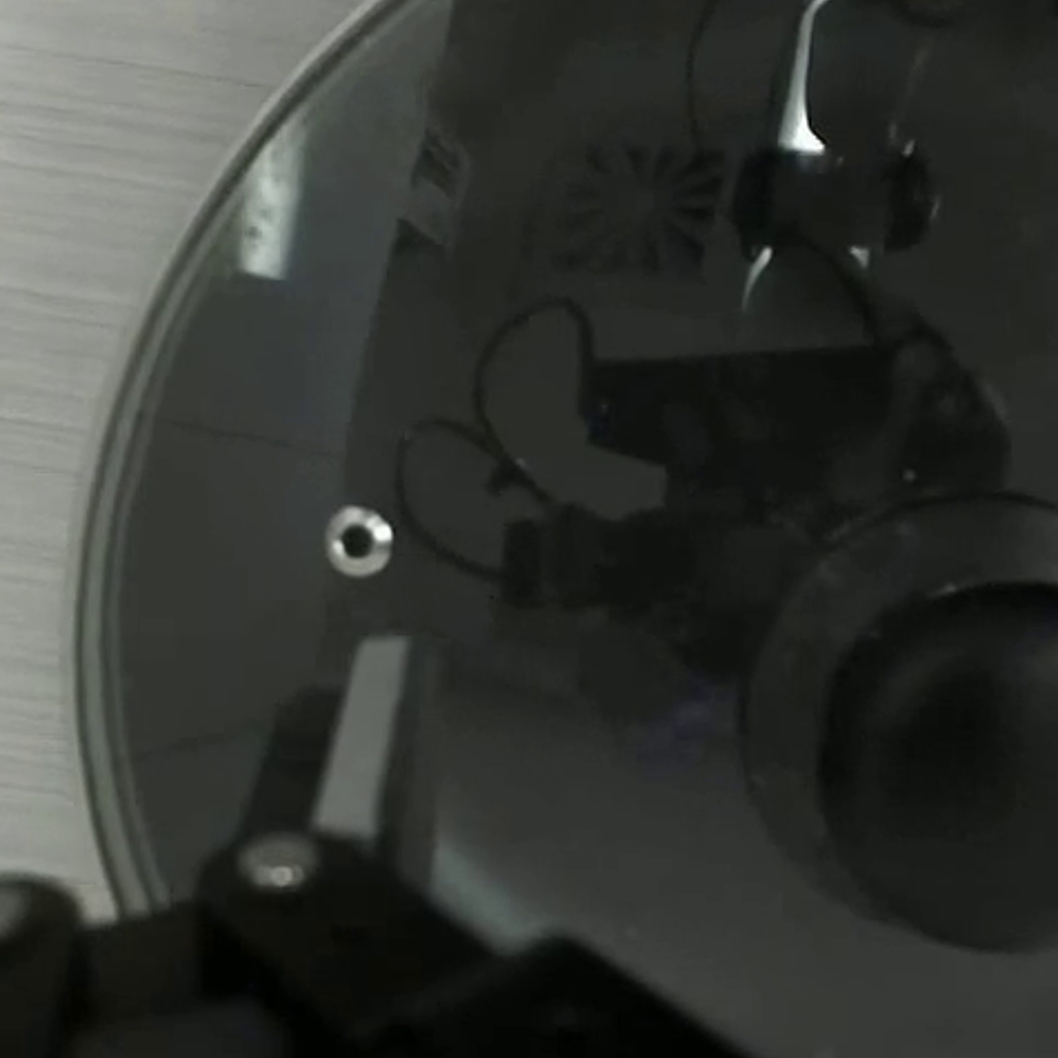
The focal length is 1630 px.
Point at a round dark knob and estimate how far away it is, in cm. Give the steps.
Location: (1014, 747)
Edge pixels: (1012, 585), (1012, 947)
Apparent span = 947 - 585 = 362 px
True span ≈ 4.2 cm
Distance = focal length · true span / apparent span = 1630 · 4.2 / 362 = 18.9 cm
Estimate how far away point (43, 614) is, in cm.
35.7
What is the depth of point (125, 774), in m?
0.249
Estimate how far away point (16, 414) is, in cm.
34.9
